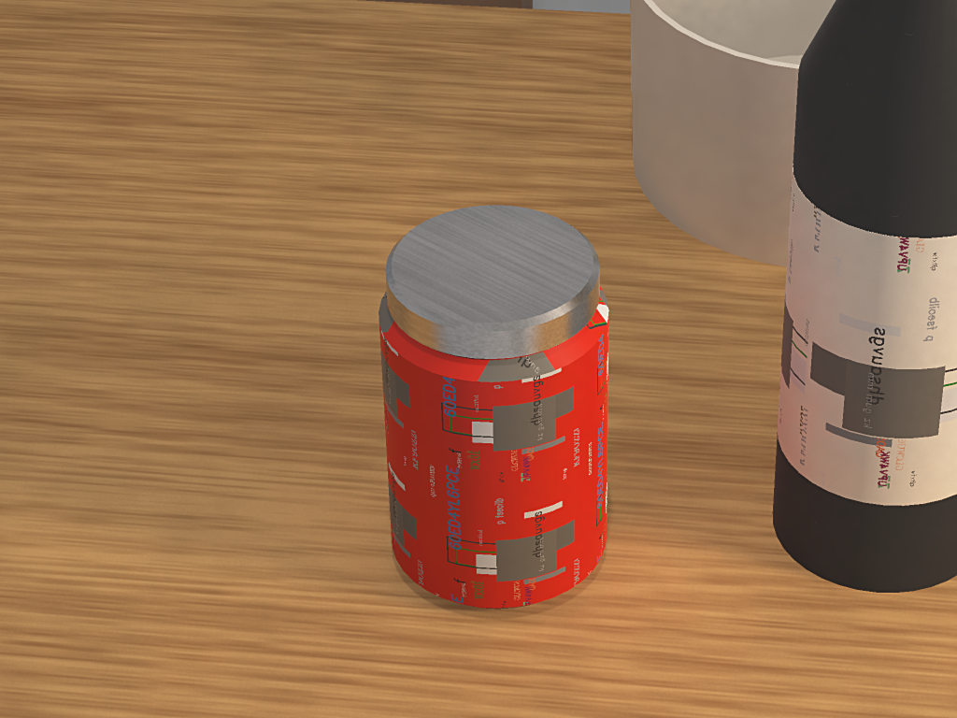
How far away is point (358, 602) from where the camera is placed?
3.044ft

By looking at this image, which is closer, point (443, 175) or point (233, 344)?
point (233, 344)

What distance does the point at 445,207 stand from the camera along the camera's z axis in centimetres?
112.0

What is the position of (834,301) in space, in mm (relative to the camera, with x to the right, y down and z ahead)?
(115, -19, 862)

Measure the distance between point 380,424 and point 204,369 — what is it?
0.08 meters

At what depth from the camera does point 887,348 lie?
86.2cm

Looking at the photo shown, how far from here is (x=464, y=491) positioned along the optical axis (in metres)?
0.89

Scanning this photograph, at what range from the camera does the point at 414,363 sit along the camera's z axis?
0.86 meters

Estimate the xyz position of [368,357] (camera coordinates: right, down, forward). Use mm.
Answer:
(-43, -1, 1039)

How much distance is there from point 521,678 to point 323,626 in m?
0.07

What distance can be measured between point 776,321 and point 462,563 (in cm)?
20.9

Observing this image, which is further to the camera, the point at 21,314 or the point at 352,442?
the point at 21,314

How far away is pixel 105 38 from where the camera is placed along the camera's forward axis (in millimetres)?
1236

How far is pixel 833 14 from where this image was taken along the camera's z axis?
83.0 centimetres

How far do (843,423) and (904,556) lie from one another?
0.06 meters

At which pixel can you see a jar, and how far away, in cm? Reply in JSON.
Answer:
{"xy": [495, 405], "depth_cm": 86.1}

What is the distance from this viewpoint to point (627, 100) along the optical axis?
118.3cm
